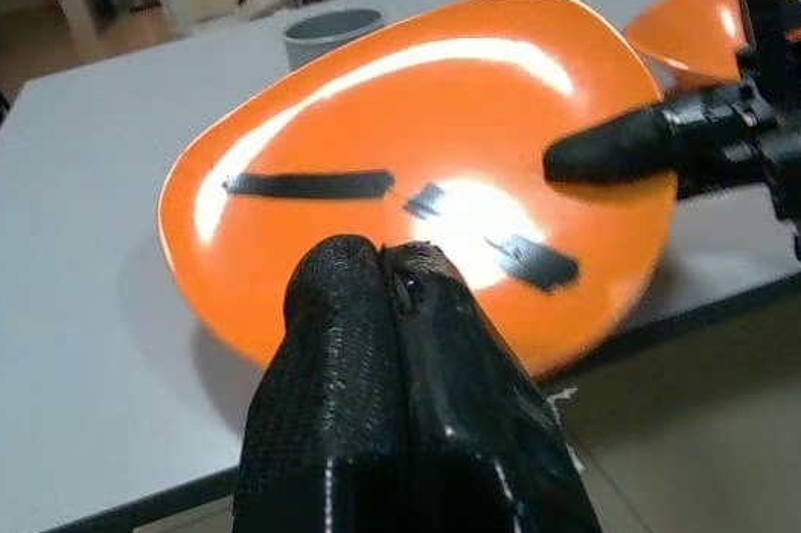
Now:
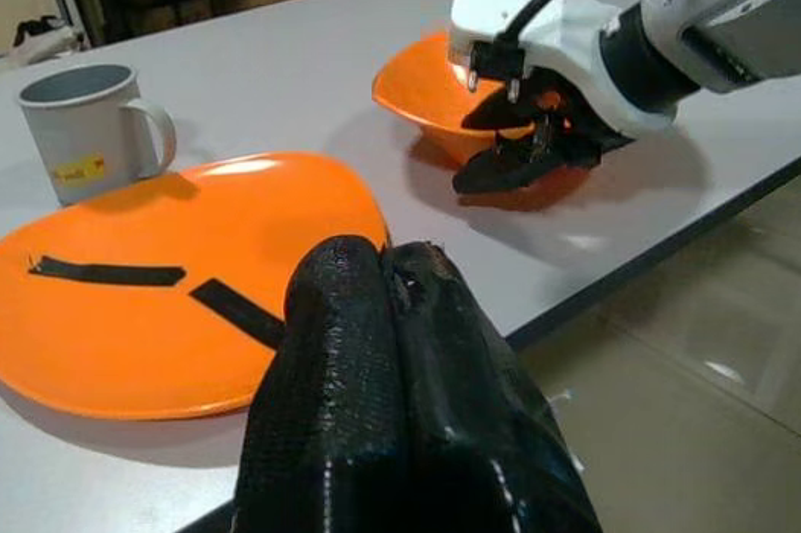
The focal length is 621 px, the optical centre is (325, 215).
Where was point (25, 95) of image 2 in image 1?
[289, 33]
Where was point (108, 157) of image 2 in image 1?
hidden
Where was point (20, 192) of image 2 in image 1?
hidden
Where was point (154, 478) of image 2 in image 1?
hidden
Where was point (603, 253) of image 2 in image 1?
out of view
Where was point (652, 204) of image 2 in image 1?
out of view
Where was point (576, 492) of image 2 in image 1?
on the gripper
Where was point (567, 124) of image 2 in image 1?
out of view
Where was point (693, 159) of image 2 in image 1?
out of view
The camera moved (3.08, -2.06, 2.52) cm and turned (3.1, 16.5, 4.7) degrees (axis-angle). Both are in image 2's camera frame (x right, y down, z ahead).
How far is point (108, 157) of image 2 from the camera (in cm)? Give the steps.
Same point in image 1: hidden, so can't triangulate
Estimated depth ≈ 40.6 cm
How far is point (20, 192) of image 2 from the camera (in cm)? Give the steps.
Same point in image 1: hidden, so can't triangulate
Estimated depth ≈ 45.4 cm
